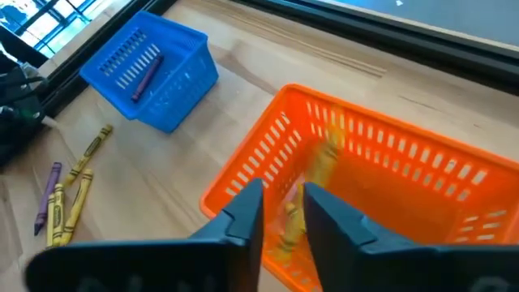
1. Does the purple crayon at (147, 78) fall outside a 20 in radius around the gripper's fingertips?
no
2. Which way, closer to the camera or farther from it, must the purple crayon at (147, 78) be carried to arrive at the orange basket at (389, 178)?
closer
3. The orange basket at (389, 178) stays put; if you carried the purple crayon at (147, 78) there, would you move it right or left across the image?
right
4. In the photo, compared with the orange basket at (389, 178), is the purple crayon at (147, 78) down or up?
up
